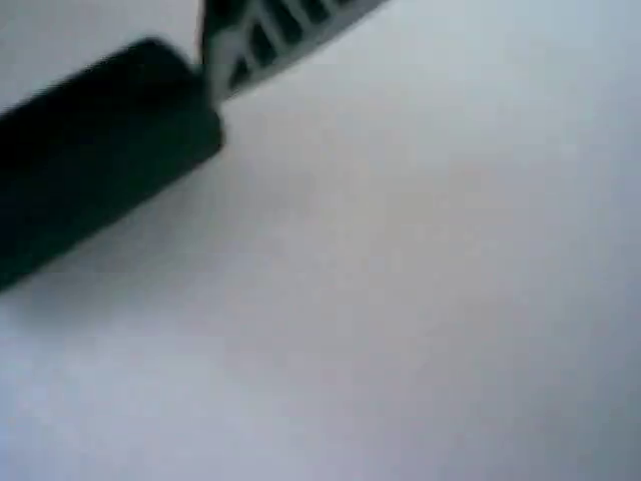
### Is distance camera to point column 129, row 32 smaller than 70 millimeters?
Nope

